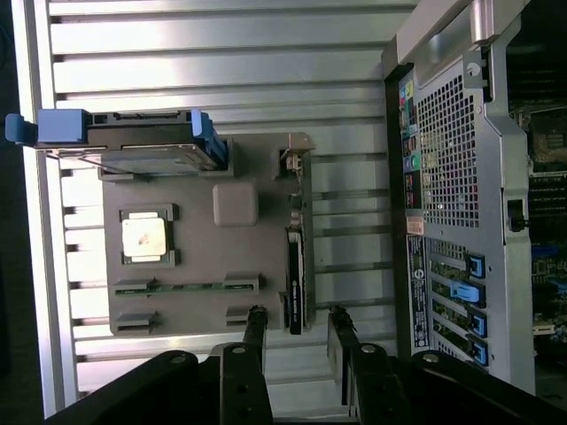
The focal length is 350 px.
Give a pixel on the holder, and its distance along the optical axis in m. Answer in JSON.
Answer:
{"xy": [239, 159], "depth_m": 0.365}

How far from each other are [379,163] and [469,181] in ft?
0.45

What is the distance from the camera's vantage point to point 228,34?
369 mm

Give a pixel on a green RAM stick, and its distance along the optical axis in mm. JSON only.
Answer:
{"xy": [186, 286], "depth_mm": 354}

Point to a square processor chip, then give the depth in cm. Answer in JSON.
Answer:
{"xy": [144, 237], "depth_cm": 34.8}

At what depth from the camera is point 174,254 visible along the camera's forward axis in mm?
353

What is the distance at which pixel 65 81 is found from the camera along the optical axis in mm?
366

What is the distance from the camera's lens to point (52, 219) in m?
0.37

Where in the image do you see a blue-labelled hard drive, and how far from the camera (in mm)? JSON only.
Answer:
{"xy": [146, 146], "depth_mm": 216}

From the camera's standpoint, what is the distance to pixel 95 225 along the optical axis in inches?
14.53

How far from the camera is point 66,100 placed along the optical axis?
0.37m

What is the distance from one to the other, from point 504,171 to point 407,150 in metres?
0.14

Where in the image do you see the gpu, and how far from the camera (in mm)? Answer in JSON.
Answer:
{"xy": [295, 274], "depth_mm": 296}

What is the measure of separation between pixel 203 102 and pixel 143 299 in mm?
218

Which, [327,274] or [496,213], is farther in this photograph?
[327,274]

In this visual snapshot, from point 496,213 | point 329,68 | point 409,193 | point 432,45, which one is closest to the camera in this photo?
point 496,213

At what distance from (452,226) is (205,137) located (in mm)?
198

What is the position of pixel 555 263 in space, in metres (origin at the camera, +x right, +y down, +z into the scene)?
(0.293, 0.050, 0.370)

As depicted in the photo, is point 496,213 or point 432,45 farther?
point 432,45

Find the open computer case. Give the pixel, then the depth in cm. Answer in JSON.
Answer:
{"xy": [452, 177], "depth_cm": 27.2}

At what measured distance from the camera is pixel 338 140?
0.38 m

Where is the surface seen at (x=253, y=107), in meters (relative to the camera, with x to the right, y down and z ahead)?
(-0.031, -0.116, 0.372)

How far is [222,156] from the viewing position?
0.31 metres
